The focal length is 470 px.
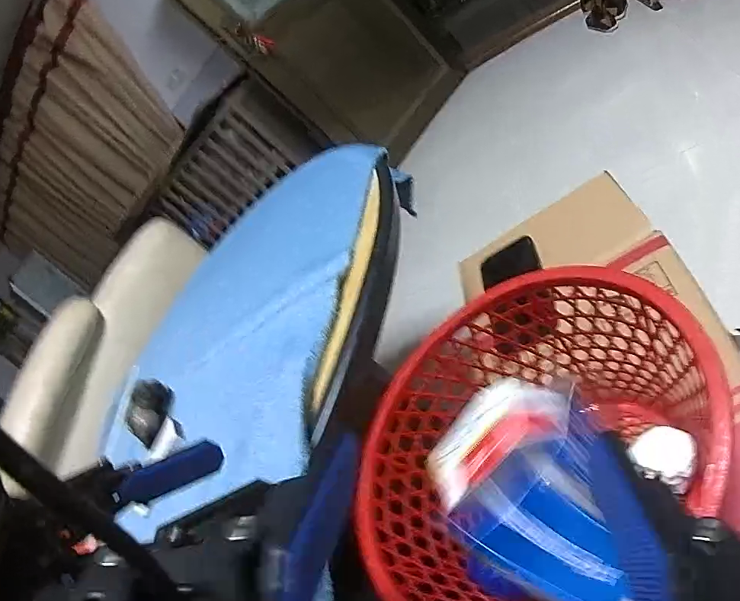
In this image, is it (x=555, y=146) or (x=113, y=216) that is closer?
(x=555, y=146)

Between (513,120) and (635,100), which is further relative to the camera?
(513,120)

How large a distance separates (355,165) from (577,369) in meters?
0.384

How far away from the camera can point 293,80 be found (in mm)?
1909

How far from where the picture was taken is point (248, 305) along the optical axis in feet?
1.863

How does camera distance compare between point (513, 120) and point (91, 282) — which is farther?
point (91, 282)

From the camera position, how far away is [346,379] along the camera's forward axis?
32.3cm

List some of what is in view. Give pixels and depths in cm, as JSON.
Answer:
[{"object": "basket", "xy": [414, 461], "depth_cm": 32.4}]

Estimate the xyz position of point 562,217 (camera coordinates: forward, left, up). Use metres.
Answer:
(0.505, -0.219, 0.098)

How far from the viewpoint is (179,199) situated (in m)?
2.559

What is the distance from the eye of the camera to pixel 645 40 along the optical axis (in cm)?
138.9

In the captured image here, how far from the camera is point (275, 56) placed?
184.2 centimetres

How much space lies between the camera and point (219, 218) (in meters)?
2.648

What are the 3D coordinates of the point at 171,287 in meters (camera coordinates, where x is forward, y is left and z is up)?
(1.197, 0.544, 0.037)

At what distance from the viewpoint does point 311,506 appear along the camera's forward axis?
0.092 metres

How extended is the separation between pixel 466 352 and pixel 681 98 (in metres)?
1.289

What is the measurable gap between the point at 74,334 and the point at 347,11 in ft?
6.214

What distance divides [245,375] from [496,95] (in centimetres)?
197.8
